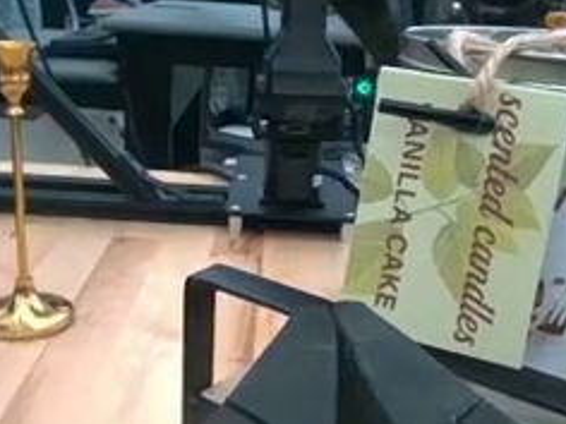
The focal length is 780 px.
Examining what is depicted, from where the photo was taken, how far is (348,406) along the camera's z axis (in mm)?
86

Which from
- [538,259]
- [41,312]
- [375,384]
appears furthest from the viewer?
[41,312]

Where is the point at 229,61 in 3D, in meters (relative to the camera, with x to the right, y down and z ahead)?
(-0.083, -0.231, 1.186)

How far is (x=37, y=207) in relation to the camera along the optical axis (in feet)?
2.510

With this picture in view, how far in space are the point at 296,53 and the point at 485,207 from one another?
1.916 ft

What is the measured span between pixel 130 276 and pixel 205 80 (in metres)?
0.688

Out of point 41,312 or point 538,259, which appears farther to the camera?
point 41,312

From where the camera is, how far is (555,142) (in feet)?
0.450

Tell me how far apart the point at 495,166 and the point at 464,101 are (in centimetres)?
1.3

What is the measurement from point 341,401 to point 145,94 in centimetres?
118.1

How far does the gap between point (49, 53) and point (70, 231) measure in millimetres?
723

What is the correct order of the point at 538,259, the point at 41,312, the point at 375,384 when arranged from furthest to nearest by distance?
the point at 41,312
the point at 538,259
the point at 375,384

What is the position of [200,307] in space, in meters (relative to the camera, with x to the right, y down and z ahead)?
(-0.020, 0.023, 0.190)

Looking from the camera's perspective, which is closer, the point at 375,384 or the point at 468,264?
the point at 375,384

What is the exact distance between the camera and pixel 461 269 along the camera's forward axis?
0.146m

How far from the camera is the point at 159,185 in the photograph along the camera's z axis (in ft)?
2.610

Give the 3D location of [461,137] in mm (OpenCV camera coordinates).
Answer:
(32, -14, 142)

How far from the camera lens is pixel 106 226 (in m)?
0.740

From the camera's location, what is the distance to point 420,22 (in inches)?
14.53

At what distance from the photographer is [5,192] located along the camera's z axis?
2.564 feet

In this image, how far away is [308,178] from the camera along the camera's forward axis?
760 millimetres
